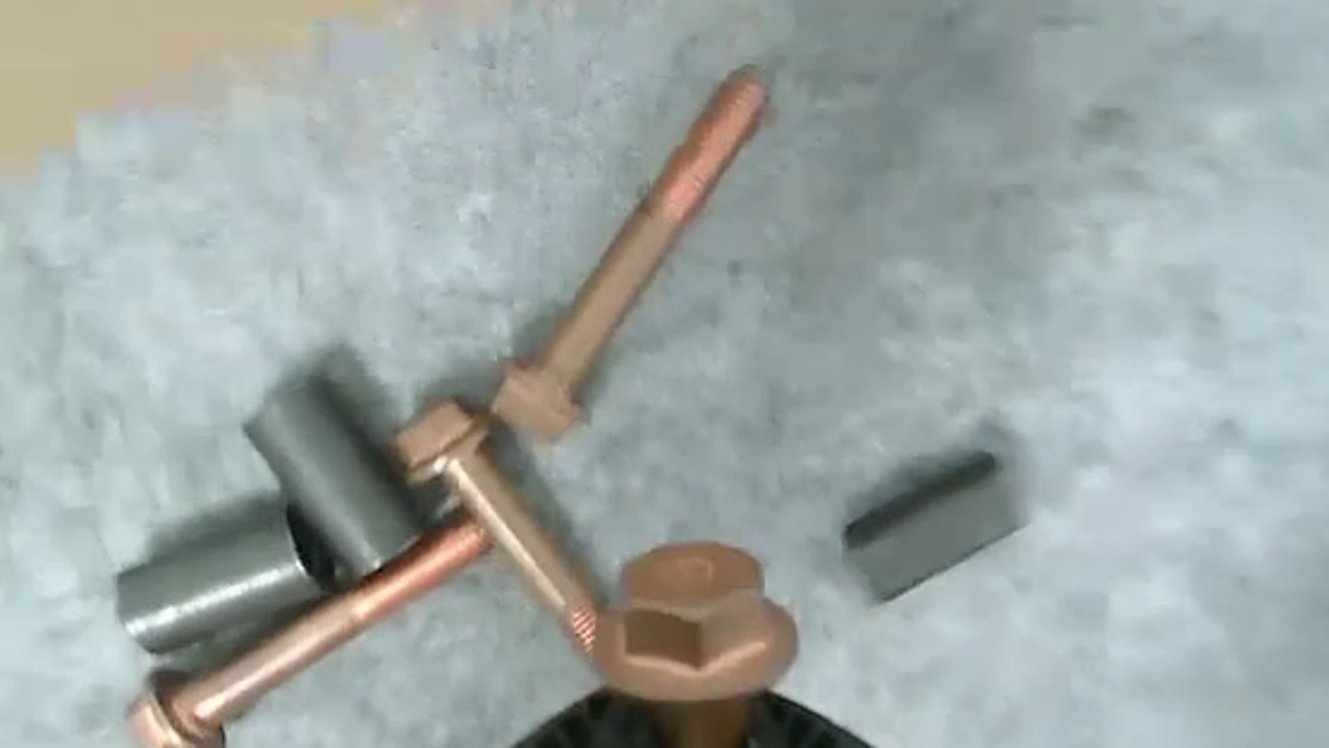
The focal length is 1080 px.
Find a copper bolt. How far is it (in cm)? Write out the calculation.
Position in the image: (534, 402)
Edges: (522, 429), (739, 69)
Apparent size = sqrt((739 - 522)**2 + (429 - 69)**2) = 420 px
Actual size ~ 7.6 cm
Depth = focal length * actual size / apparent size = 1080 * 7.6 / 420 = 19.5 cm
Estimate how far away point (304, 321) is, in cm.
20.2
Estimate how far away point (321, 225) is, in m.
0.20
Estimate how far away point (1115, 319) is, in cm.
22.4
